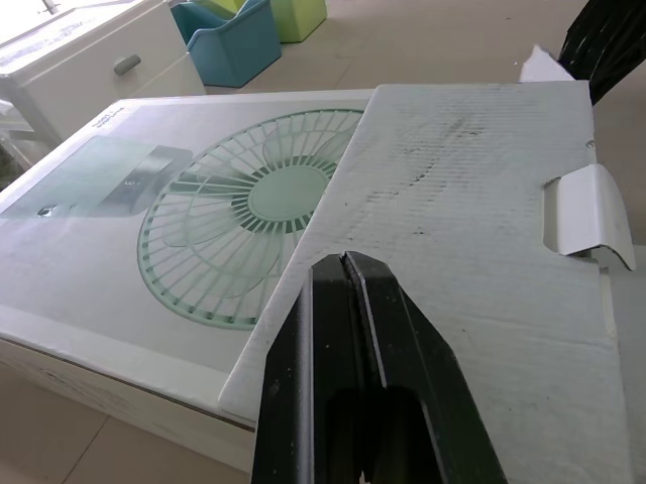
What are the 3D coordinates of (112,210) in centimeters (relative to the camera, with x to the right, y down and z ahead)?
(-8.3, -1.1, 15.6)

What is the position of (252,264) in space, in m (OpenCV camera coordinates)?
(-0.021, 0.008, 0.120)

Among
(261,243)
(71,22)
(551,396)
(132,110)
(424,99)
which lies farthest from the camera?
(71,22)

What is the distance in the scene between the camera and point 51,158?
0.659 feet

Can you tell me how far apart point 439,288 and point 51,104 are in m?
0.317

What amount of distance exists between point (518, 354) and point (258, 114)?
0.487 feet

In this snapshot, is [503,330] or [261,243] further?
[261,243]

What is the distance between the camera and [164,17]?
365 mm

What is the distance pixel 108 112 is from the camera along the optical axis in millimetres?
228

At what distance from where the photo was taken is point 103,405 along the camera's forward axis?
0.535ft

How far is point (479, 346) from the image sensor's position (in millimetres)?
88

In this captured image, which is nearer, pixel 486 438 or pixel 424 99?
pixel 486 438

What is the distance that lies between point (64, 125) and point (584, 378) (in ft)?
1.150

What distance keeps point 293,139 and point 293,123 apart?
12mm

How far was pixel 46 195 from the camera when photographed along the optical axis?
0.175m

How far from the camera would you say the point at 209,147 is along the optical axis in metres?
0.174

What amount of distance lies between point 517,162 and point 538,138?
0.015 meters

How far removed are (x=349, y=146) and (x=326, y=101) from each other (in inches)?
1.62

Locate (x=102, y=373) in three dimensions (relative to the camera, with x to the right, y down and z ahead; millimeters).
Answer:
(-60, 37, 106)

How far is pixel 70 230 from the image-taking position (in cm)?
15.3

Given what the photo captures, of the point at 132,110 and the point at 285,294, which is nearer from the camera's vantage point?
the point at 285,294

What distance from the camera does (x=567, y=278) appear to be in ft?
0.303

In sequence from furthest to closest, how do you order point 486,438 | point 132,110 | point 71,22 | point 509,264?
point 71,22 > point 132,110 > point 509,264 > point 486,438
